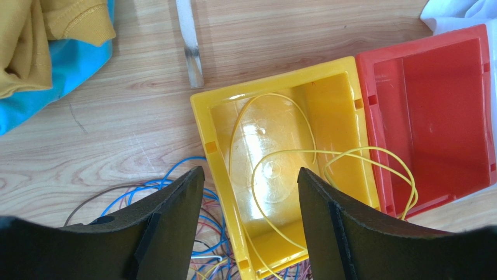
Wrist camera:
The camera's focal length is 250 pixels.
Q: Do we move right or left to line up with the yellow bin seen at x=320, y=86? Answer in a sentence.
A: The lateral correction needed for the yellow bin seen at x=320, y=86 is to the right.
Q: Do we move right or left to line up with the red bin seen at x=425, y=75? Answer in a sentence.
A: The lateral correction needed for the red bin seen at x=425, y=75 is to the right.
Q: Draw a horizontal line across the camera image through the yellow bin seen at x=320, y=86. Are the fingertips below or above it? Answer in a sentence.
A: In the camera image, the fingertips are below the yellow bin seen at x=320, y=86.
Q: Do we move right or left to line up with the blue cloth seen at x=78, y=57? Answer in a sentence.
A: The lateral correction needed for the blue cloth is to the left.
